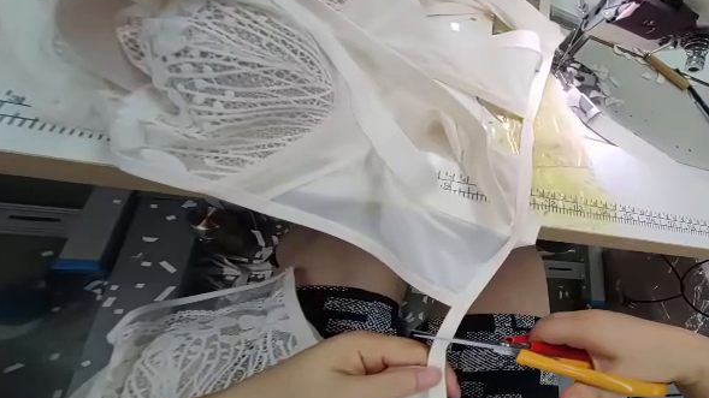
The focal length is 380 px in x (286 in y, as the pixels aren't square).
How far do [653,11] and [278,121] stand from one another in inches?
9.49

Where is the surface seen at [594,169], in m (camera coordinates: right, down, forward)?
(0.191, -0.038, 0.283)

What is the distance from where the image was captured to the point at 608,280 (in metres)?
0.899

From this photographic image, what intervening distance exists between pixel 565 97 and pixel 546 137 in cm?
6.1

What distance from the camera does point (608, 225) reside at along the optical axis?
25.8cm

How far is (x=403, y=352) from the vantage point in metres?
0.224

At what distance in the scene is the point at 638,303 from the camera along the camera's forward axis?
30.71 inches

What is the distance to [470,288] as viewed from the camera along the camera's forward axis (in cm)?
22.6

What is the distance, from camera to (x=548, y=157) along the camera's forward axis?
281 millimetres

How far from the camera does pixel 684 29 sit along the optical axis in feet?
0.672

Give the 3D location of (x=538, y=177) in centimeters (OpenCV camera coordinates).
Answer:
(13.0, -2.5, 27.0)

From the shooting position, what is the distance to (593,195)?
0.888 feet

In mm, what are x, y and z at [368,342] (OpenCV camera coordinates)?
(6, 107, 227)

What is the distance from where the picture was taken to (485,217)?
9.81 inches

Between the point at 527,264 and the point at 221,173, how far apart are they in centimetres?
34.8
